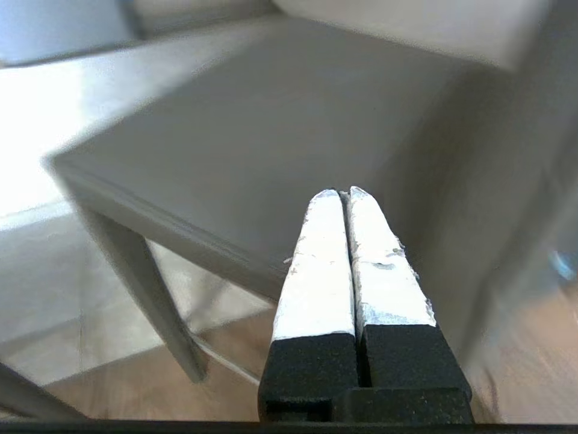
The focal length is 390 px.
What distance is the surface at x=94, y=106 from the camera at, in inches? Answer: About 61.4 in
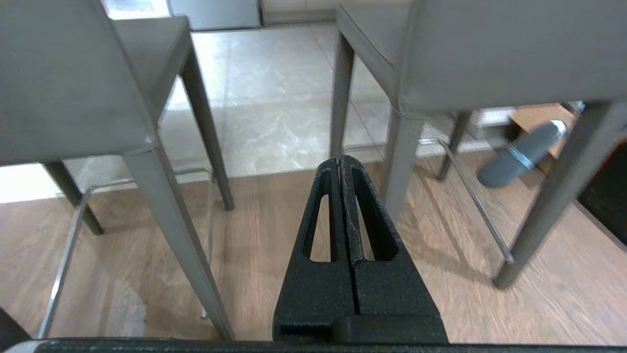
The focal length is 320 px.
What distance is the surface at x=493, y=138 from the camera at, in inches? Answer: About 49.9 in
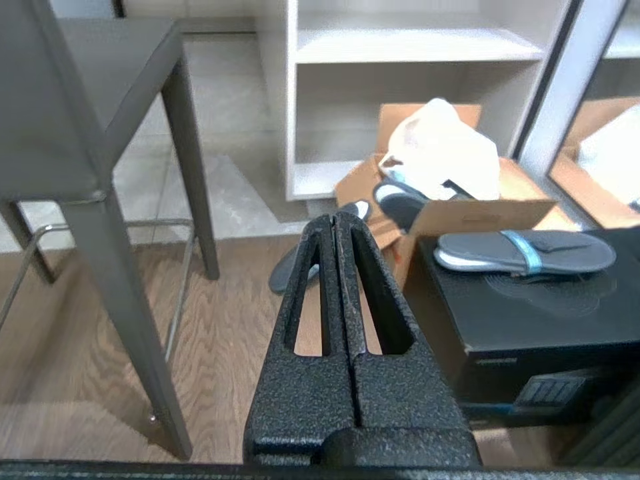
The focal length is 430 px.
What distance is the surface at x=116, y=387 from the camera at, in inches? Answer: About 30.6 in
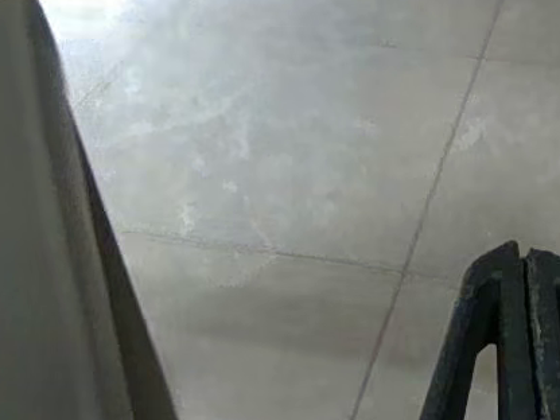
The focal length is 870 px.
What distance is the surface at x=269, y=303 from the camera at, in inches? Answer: About 39.3 in
